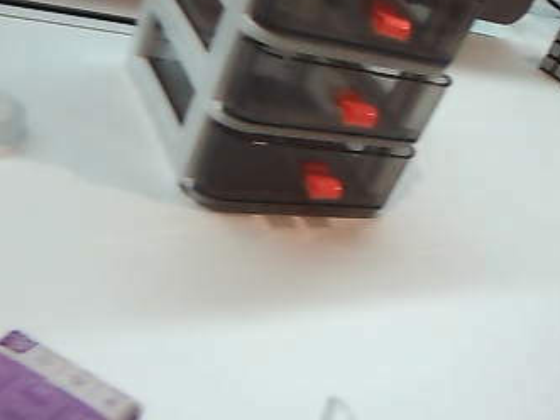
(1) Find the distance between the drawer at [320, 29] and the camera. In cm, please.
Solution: 38.9
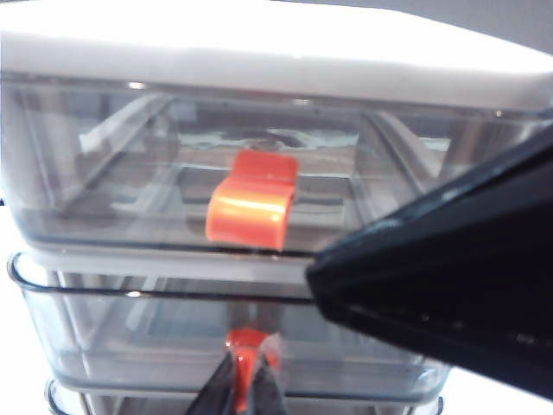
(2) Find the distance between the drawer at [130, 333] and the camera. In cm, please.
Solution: 10.9
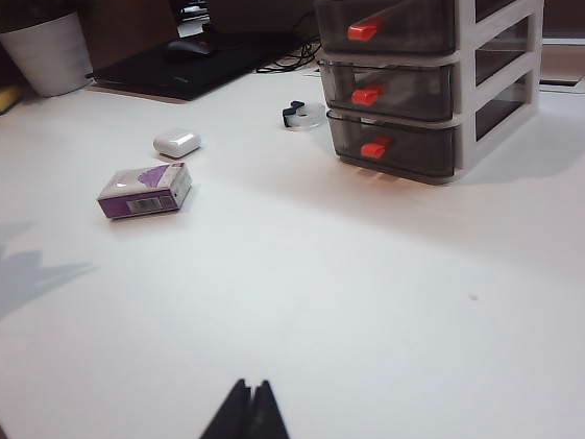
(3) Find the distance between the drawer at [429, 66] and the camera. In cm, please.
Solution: 34.9
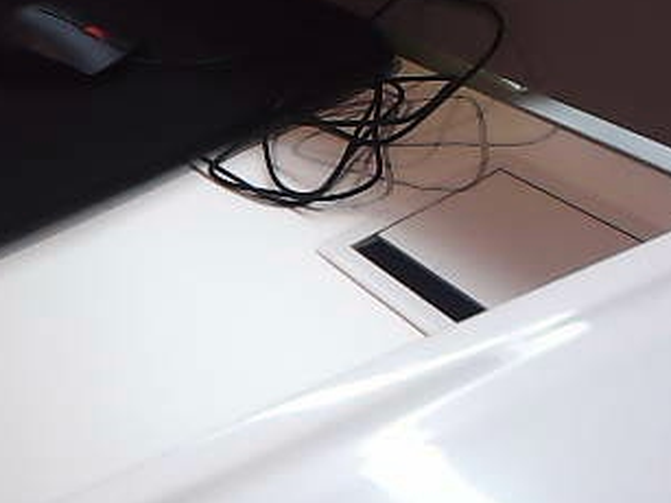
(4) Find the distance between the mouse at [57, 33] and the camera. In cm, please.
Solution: 62.8
